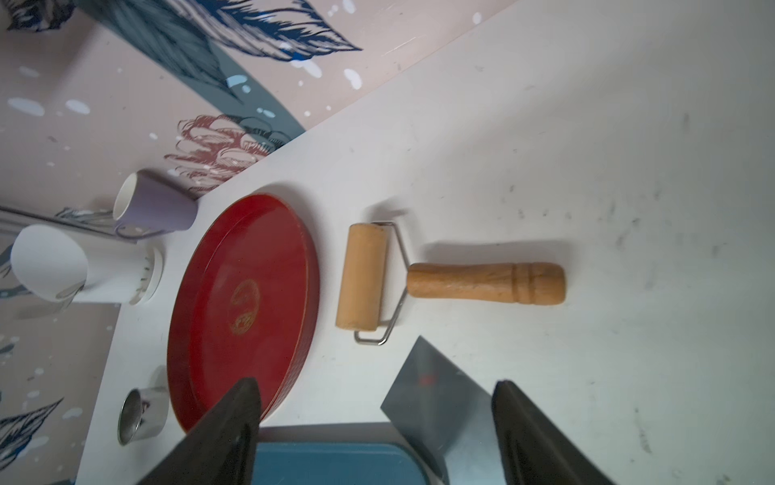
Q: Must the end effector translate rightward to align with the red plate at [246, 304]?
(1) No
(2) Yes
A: (1)
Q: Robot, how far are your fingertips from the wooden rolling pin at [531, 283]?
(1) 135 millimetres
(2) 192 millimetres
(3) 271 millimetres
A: (1)
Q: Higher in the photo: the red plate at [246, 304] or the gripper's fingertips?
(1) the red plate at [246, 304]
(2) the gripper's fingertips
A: (1)
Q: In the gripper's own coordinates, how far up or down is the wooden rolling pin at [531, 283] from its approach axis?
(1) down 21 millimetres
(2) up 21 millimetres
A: (1)
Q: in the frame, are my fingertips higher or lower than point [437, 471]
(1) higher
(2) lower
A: (1)
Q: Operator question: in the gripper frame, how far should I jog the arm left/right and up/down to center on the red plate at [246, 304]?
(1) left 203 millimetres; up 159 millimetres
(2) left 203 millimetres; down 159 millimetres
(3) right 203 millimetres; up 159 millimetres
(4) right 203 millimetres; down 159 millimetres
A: (2)
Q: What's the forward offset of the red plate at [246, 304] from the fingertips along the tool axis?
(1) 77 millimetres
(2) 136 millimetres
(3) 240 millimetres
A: (3)
